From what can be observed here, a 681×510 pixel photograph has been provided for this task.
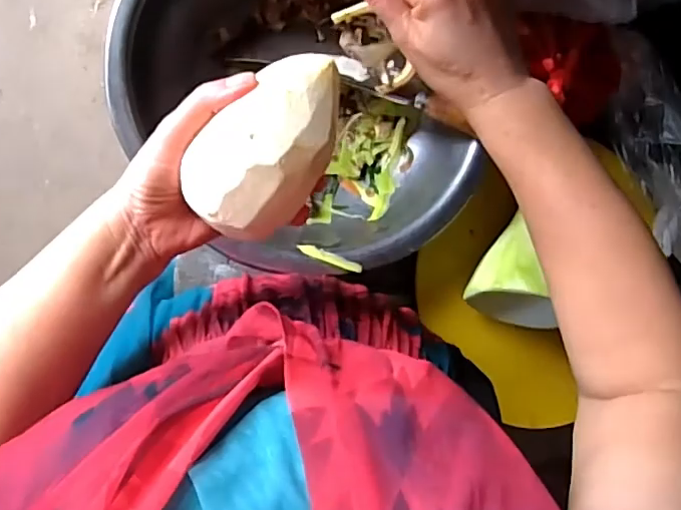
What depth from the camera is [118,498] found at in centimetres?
20.9

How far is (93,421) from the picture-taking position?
247 millimetres

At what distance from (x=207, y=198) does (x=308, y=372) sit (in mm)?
113

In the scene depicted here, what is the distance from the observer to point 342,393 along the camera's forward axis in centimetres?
27.9

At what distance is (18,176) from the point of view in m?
1.37

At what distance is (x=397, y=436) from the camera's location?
0.845ft

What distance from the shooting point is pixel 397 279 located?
0.70m

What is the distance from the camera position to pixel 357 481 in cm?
23.7

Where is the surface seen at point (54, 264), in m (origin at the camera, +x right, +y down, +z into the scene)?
(-0.171, 0.004, 0.343)

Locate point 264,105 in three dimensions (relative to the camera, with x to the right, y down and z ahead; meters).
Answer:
(-0.039, -0.082, 0.329)

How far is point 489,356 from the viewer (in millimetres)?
709

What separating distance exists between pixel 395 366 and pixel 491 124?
0.16 meters

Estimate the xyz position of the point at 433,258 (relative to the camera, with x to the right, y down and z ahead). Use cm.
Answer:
(10.6, 0.3, 70.4)

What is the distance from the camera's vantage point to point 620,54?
0.69 m
